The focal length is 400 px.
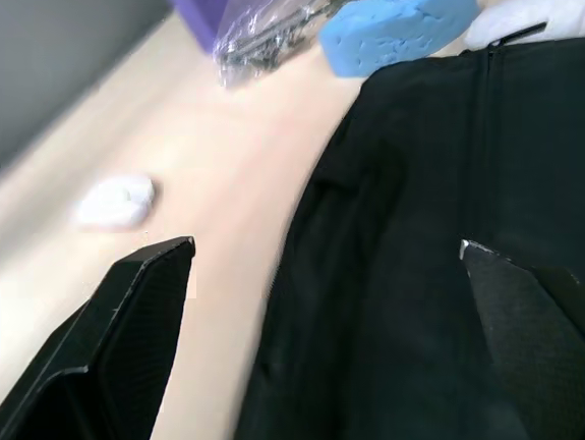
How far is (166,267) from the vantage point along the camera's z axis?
8.4 cm

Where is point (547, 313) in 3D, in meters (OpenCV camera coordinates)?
(0.044, 0.016, 0.068)

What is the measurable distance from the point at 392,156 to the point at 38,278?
0.34 m

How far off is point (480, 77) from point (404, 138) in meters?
0.07

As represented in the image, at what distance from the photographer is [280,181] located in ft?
1.02

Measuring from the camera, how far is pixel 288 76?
0.41 m

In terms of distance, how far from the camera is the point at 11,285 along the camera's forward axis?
388 mm

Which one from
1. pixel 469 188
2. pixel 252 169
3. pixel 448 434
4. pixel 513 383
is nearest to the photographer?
pixel 513 383

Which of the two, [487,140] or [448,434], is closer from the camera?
[448,434]

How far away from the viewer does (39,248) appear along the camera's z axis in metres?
0.41

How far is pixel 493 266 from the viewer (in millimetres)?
88

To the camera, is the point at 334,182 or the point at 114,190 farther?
the point at 114,190

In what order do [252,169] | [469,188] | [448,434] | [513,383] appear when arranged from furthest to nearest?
[252,169], [469,188], [448,434], [513,383]

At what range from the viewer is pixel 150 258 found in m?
0.08

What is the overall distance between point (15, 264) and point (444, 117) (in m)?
0.43

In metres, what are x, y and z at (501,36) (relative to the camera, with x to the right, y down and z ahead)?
(0.151, -0.133, 0.282)

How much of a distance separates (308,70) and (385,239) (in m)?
0.24

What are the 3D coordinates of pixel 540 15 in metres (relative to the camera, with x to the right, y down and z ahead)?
(0.172, -0.141, 0.269)

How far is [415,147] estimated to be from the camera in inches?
9.76

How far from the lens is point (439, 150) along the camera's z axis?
239mm

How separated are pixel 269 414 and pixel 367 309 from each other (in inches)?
2.81

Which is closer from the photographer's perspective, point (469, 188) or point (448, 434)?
point (448, 434)

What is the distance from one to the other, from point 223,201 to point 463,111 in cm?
18.9
